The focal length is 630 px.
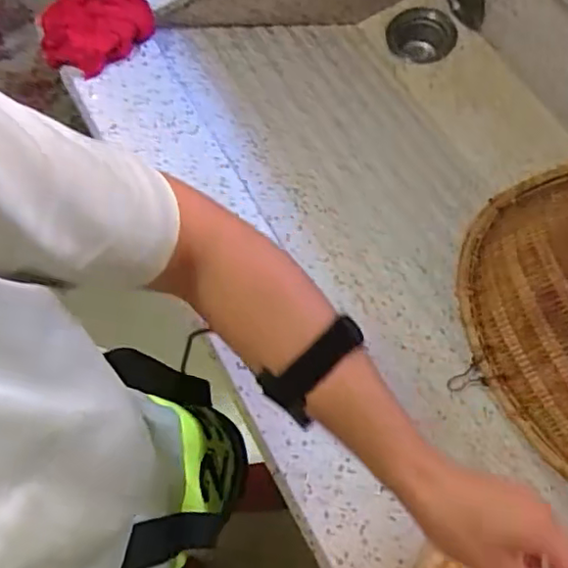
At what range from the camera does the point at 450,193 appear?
0.824 metres

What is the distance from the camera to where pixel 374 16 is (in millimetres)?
959

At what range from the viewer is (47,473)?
29.8 centimetres

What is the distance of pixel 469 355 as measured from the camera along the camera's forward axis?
66.2cm

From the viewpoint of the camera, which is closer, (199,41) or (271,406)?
(271,406)

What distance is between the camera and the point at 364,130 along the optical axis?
2.721ft

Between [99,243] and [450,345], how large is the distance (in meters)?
0.452

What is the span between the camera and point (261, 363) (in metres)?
0.397

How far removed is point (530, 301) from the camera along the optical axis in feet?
2.291

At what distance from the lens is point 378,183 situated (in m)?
0.788

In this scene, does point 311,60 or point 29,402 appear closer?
point 29,402

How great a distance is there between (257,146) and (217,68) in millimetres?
138

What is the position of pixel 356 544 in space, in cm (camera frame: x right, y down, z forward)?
(6.3, 22.5, 54.3)

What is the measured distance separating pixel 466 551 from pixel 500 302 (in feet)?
1.197

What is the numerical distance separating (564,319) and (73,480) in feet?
1.828

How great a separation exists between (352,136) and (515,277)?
0.275m

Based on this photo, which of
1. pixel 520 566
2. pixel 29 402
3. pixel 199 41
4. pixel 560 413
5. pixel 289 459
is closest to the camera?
pixel 29 402

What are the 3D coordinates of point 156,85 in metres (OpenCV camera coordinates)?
(-0.148, -0.229, 0.720)

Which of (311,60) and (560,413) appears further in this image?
(311,60)

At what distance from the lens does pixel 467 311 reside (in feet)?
2.135

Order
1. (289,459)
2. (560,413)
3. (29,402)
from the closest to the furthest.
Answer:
(29,402)
(289,459)
(560,413)

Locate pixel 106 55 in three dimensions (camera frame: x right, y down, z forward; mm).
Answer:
(-205, -263, 715)

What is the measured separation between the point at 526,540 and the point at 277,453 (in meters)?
0.252
